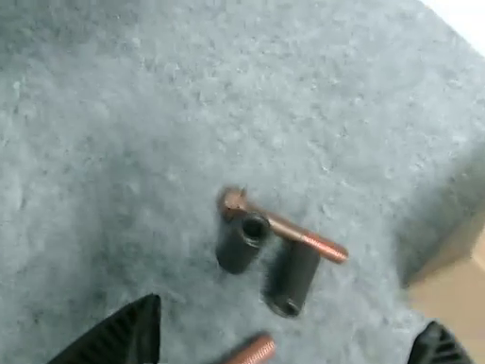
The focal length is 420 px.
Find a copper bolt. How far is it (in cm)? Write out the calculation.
Position in the image: (234, 202)
Edges: (219, 197), (346, 248)
Size in pixels = sqrt((346 - 219)^2 + (248 - 197)^2) = 137 px
Physical size ≈ 7.3 cm
Depth = focal length * physical size / size in pixels = 420 * 7.3 / 137 = 22.4 cm
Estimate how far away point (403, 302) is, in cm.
22.6
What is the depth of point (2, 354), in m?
0.171
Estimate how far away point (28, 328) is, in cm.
17.8
